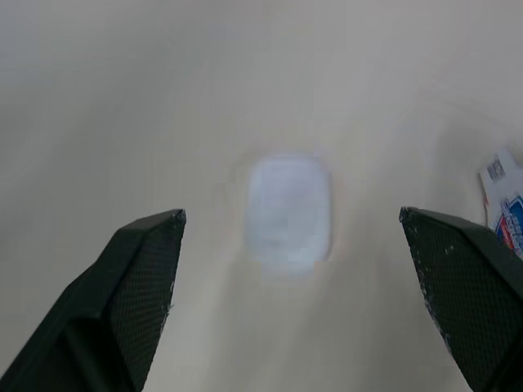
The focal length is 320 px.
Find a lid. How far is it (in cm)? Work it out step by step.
Location: (289, 209)
Opposite edges: (246, 212), (331, 212)
Apparent span = 331 - 246 = 85 px
Real span ≈ 3.4 cm
Depth = focal length · real span / apparent span = 320 · 3.4 / 85 = 12.8 cm
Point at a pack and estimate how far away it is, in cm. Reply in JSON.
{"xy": [507, 204], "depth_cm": 12.5}
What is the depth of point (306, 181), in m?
0.135
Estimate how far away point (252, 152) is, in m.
0.147
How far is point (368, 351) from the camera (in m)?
0.103
